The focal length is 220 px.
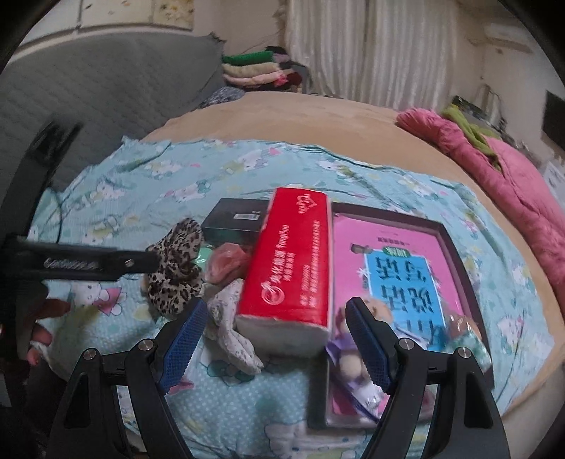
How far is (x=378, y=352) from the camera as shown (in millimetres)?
71

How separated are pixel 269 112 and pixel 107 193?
787 mm

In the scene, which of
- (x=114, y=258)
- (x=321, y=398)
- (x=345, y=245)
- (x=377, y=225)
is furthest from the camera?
(x=377, y=225)

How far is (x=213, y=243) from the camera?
10.38 inches

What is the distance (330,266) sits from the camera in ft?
0.628

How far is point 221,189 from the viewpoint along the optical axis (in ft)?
1.391

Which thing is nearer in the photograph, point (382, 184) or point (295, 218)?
point (295, 218)

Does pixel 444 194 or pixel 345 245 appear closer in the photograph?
pixel 345 245

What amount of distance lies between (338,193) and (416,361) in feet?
1.303

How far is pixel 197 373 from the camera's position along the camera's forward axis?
181mm

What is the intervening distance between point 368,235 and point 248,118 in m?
0.737

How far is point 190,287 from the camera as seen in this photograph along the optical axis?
207 millimetres

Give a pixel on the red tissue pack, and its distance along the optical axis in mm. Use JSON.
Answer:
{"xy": [293, 261], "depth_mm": 187}

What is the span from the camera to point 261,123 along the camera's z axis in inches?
28.95

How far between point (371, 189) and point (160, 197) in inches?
17.67

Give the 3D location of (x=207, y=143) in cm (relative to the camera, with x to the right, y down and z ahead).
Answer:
(-21.5, -29.7, 59.0)

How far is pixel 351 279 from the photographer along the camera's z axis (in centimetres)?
26.5

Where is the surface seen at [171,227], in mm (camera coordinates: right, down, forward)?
(-182, -25, 337)
